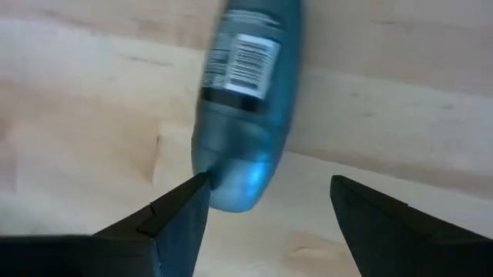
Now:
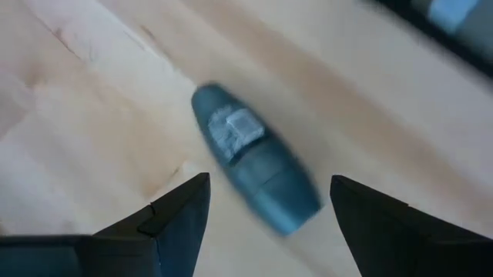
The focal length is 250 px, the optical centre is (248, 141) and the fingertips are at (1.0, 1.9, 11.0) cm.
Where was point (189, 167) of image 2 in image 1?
[168, 129]
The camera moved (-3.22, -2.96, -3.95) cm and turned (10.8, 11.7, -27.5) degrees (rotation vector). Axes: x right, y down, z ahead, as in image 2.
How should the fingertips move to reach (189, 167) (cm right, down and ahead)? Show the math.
Match in image 1: (168, 129)
Lens distortion: small
With the camera's turn undone = (168, 129) rotated by (-10.8, -11.7, 27.5) degrees = (114, 124)
Disparity in x = 114 - 189 = -75 px
Pixels from centre = 114 - 248 = -134 px
Depth = (focal length * move right - pixels from centre * move ahead) / disparity = (250 * (-3.22) - (-134) * (-3.95)) / (-75) = (-805 - 529.3) / (-75) = -1334.3 / (-75) = 17.8 cm
Right of the camera = (x - centre x) * depth / focal length = (189 - 248) * 17.8 / 250 = -4.2 cm
Down from the camera = (y - centre y) * depth / focal length = (167 - 141) * 17.8 / 250 = 1.9 cm
Offset = (right, down, depth) - fingertips = (-4.2, 1.9, 17.8) - (1.0, 1.9, 11.0) = (-5.2, 0.0, 6.8) cm
Would the fingertips close on that exact spot? no
